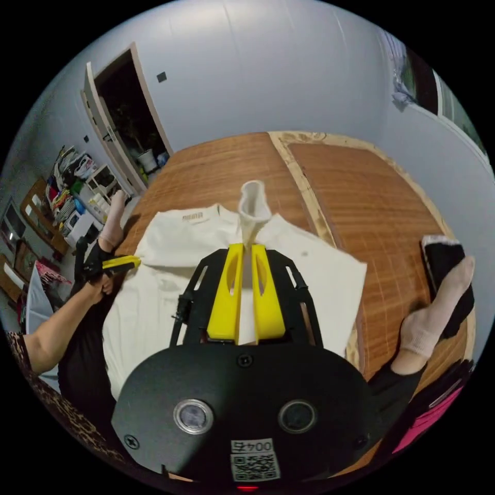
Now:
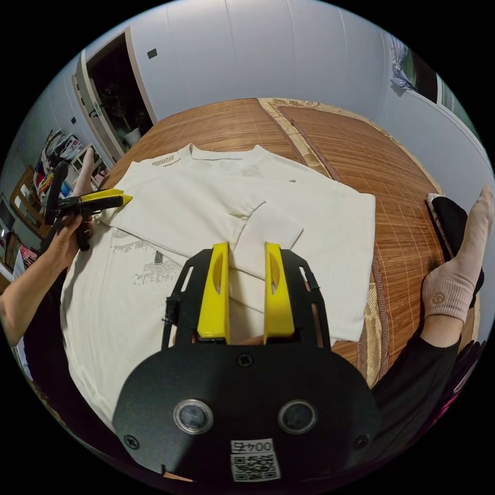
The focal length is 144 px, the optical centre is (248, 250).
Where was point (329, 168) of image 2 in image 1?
[335, 234]
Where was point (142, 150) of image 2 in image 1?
[165, 192]
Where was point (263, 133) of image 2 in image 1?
[279, 190]
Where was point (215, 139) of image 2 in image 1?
[237, 195]
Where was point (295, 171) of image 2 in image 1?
[306, 242]
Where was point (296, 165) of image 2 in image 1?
[307, 235]
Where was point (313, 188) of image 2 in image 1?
[320, 260]
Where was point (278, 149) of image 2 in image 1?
[293, 214]
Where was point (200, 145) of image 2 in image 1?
[225, 202]
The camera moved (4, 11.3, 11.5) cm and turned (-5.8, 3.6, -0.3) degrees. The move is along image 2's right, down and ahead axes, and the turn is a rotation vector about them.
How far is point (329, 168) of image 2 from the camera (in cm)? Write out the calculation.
In image 1: (335, 234)
Lens distortion: too large to triangulate
Estimated depth: about 29.2 cm
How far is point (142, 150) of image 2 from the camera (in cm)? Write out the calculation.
In image 1: (165, 192)
Lens distortion: too large to triangulate
Estimated depth: about 50.4 cm
